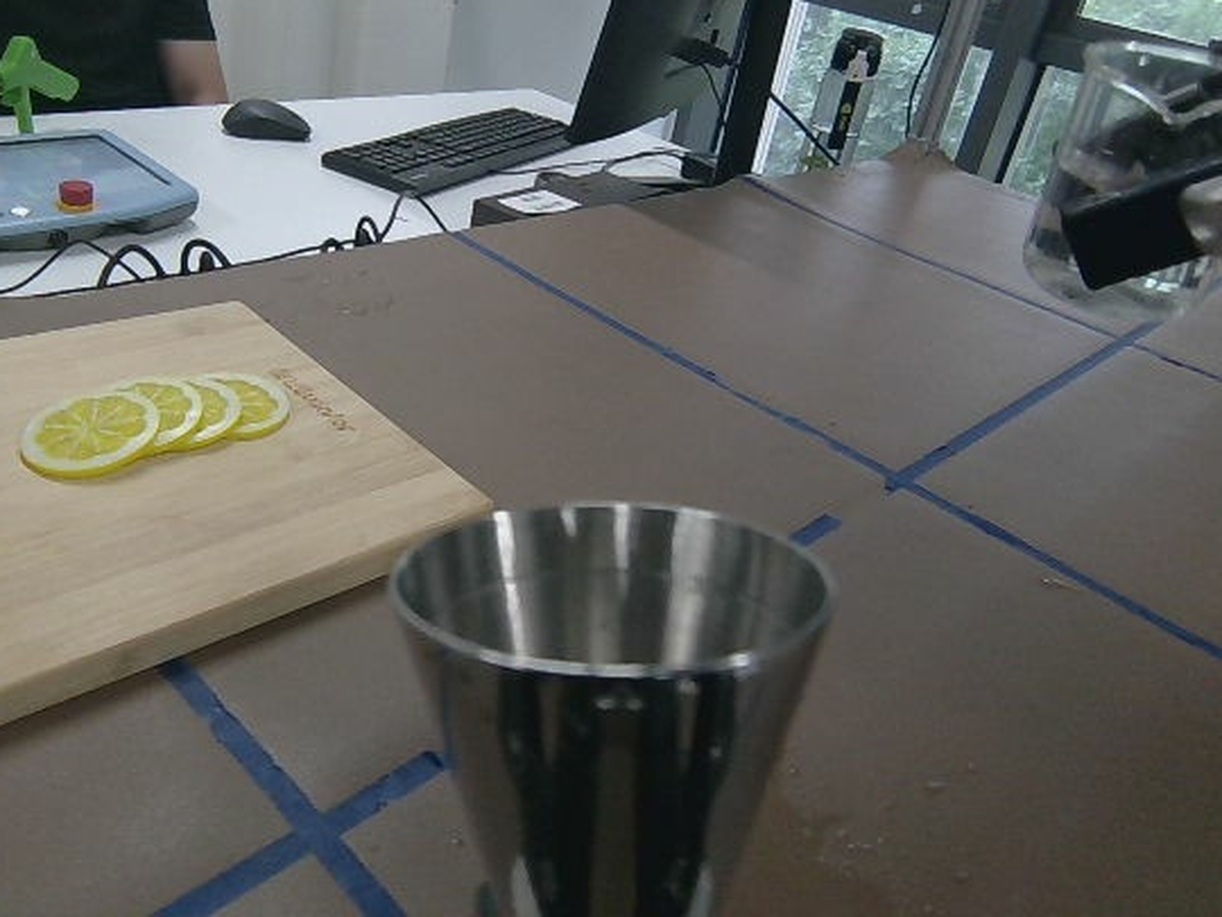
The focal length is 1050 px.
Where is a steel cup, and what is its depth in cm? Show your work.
Position in the image: (584, 791)
Opposite edges: (435, 709), (793, 709)
Size in pixels = 793 - 435 = 358 px
Actual size ≈ 3.6 cm
Depth = focal length × actual size / size in pixels = 1050 × 3.6 / 358 = 10.6 cm
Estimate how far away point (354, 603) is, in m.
0.430
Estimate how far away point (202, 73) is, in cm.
153.1
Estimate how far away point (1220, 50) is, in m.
0.238
